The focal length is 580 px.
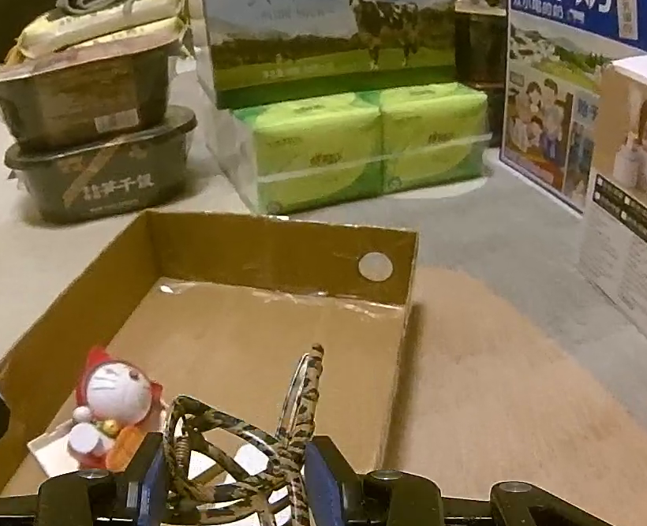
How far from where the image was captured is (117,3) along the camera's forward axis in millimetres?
1058

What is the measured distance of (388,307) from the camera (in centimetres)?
43.7

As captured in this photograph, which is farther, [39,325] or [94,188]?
[94,188]

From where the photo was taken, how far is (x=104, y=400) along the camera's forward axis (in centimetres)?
29.9

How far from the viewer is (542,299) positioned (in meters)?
0.449

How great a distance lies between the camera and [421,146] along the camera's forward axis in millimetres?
590

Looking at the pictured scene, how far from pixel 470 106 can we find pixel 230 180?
26.9cm

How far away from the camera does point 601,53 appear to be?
1.580 feet

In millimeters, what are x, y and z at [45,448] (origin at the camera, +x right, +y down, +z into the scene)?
(-164, 110, 312)

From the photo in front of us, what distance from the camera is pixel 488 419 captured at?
345 millimetres

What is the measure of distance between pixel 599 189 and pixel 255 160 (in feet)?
0.998

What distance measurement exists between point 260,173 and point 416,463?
1.032 feet

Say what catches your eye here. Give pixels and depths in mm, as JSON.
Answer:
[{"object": "red-capped figurine", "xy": [113, 393], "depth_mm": 302}]

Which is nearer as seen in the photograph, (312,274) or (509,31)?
(312,274)

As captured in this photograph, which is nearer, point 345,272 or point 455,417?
point 455,417

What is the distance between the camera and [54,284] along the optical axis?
480 millimetres

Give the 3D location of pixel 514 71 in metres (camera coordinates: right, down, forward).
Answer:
(0.217, -0.213, 0.611)

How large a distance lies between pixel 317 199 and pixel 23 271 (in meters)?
0.291
